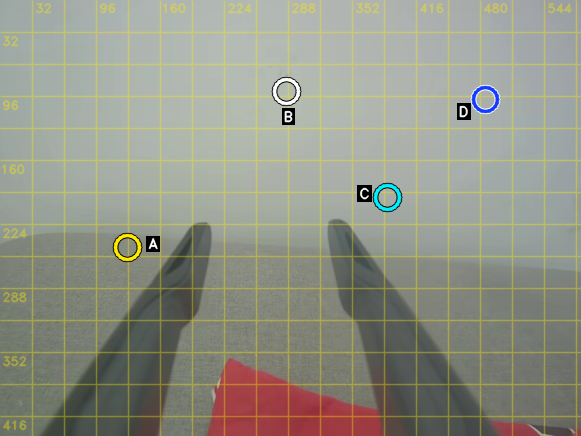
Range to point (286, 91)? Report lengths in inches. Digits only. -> 21.1
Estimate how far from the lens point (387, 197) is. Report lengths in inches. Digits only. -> 25.2
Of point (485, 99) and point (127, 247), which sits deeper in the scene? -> point (485, 99)
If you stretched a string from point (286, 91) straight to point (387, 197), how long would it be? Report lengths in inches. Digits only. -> 11.9
